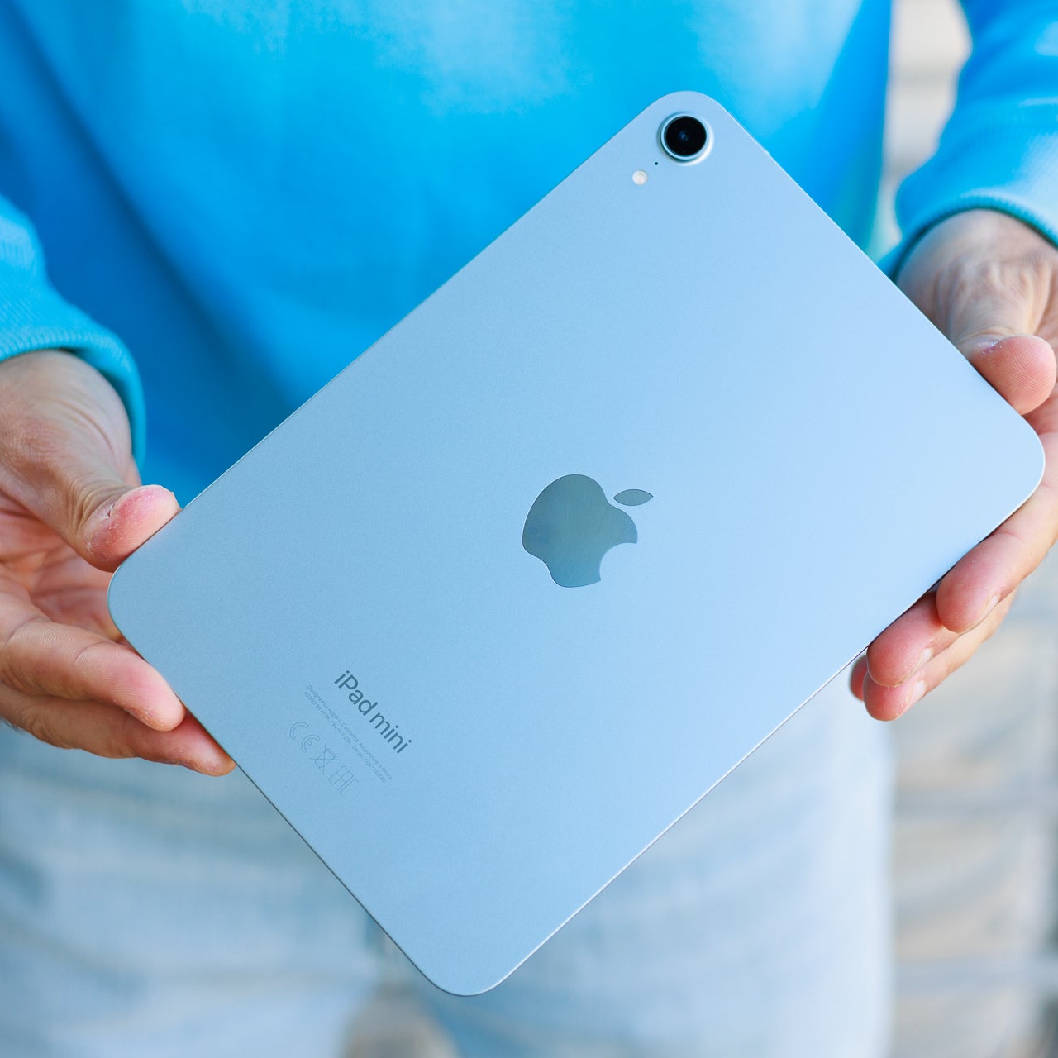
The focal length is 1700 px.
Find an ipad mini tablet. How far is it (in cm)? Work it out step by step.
Location: (575, 536)
Endpoints: (277, 803), (880, 276)
Span in the image = √((880 - 277)² + (803 - 276)²) = 801 px
True span ≈ 19.4 cm
Distance from the camera = focal length · true span / span in the image = 1700 · 19.4 / 801 = 41.2 cm
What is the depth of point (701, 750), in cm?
40.1
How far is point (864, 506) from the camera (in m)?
0.409
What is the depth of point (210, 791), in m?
0.483
